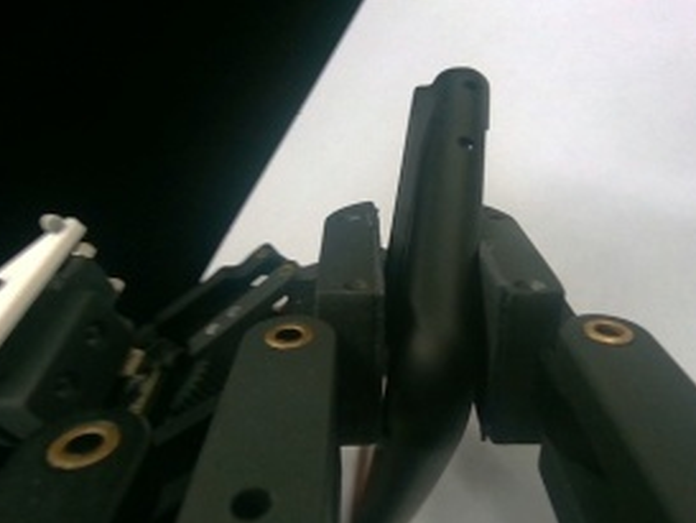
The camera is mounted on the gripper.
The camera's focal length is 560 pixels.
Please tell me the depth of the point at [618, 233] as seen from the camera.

22.7 centimeters, roughly.

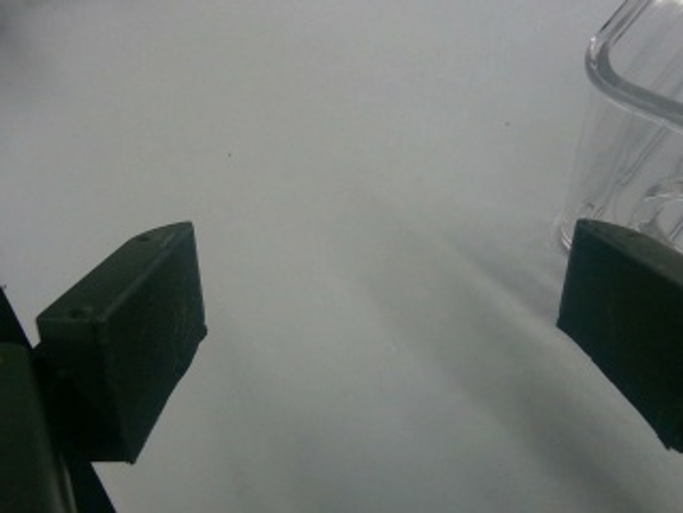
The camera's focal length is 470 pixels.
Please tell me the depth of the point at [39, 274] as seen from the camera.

20.6 centimeters, roughly.

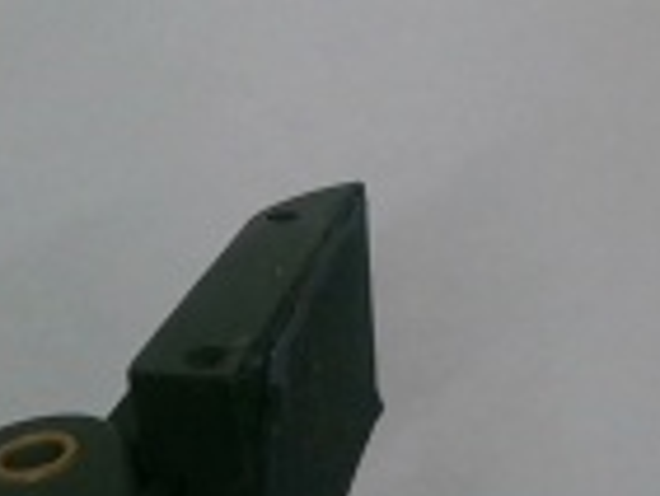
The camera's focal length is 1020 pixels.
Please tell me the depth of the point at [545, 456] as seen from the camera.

17.2 centimeters, roughly.

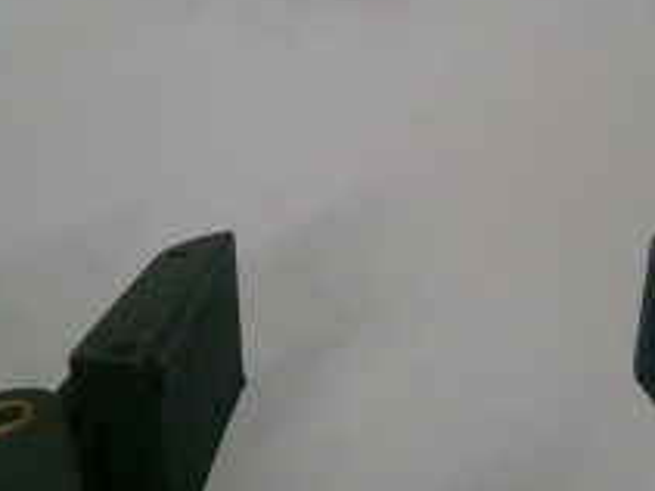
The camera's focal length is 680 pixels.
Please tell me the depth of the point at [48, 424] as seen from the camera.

6.9 centimeters, roughly.

